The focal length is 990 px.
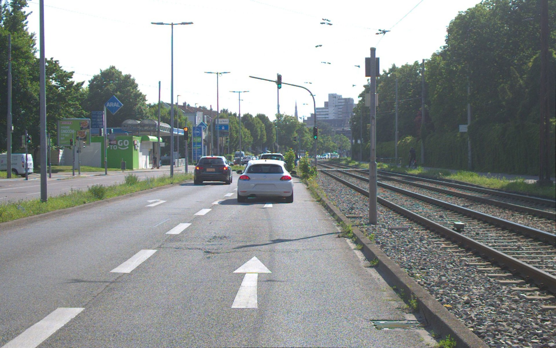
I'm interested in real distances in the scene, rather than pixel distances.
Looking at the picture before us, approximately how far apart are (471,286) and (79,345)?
4.90 m

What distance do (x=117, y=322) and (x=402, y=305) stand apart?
299 centimetres

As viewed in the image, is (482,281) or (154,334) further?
(482,281)

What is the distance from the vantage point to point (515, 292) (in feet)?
34.9

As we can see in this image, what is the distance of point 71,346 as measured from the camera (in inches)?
316

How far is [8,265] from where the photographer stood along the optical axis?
531 inches

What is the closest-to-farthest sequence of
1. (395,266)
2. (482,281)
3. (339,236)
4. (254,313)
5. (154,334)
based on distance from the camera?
(154,334) → (254,313) → (482,281) → (395,266) → (339,236)

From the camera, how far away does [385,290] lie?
11.2 metres

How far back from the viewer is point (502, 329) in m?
8.28

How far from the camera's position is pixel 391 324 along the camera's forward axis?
9273 millimetres

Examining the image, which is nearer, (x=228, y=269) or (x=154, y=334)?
(x=154, y=334)

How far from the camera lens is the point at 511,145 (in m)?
62.6

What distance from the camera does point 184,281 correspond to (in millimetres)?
11924

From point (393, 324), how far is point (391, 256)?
470 centimetres

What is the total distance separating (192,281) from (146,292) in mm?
1104

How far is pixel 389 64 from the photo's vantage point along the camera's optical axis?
20.6 metres

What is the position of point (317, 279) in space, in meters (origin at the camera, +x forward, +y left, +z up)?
(12.38, -0.51, -1.34)

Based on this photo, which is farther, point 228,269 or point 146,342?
point 228,269

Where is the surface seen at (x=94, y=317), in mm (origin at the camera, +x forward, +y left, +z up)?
(9422, 1724, -1381)

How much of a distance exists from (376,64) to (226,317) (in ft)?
39.1

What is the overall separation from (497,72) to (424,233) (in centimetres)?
5189

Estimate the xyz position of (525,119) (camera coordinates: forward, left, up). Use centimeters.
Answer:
(5732, -1438, 292)

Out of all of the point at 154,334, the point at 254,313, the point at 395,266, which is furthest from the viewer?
the point at 395,266
